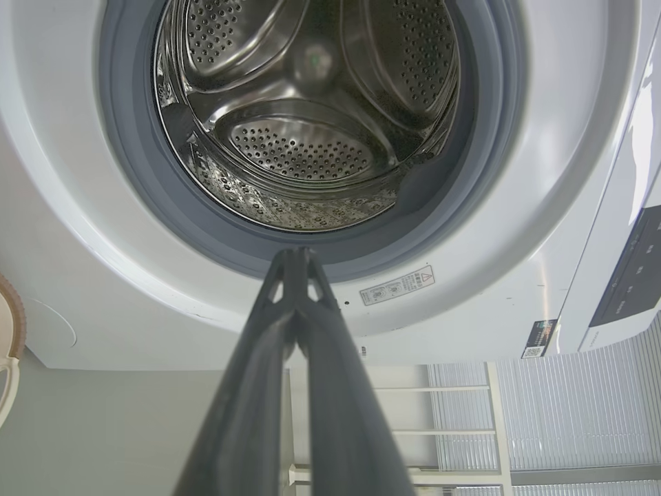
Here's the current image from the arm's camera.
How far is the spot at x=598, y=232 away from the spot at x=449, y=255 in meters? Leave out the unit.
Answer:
0.129
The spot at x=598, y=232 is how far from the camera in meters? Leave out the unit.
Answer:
0.320
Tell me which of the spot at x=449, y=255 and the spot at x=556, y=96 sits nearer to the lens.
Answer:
spot at x=556, y=96
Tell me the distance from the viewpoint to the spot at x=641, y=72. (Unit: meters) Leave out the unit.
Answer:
0.243
